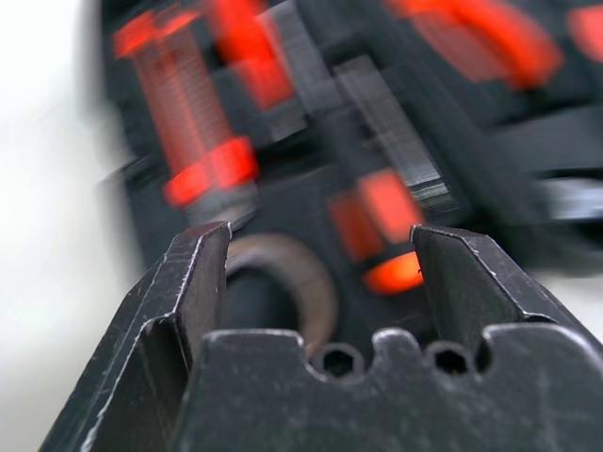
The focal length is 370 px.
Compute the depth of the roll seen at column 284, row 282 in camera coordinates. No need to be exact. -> 14 centimetres
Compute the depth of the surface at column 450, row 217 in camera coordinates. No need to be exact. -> 15 centimetres
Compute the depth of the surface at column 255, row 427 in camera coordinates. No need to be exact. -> 4 centimetres
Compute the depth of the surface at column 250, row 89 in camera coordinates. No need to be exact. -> 17 centimetres
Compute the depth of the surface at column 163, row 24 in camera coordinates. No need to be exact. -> 19 centimetres
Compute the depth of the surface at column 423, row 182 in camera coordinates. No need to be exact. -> 15 centimetres
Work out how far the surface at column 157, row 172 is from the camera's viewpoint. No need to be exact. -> 15 centimetres
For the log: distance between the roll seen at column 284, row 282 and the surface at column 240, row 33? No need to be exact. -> 13 centimetres
